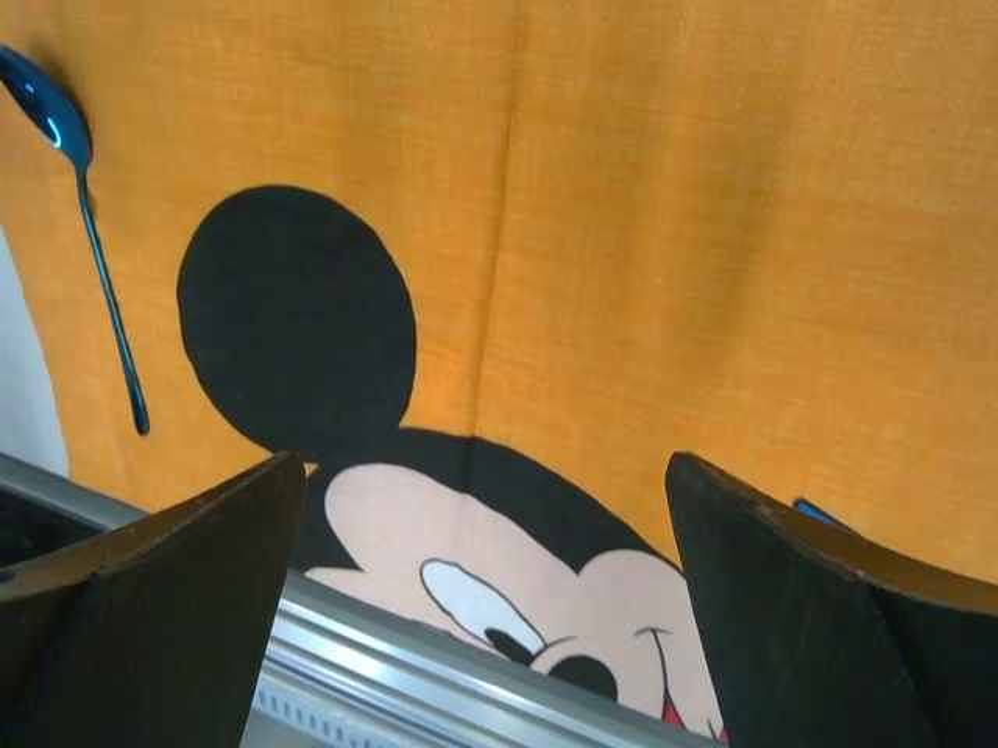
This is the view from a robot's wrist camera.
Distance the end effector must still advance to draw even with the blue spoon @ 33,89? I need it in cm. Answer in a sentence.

The axial distance from the jaws to the blue spoon @ 33,89 is 18.9 centimetres.

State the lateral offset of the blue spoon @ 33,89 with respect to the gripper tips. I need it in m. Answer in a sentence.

The off-center distance of the blue spoon @ 33,89 from the gripper centerline is 0.200 metres to the left.

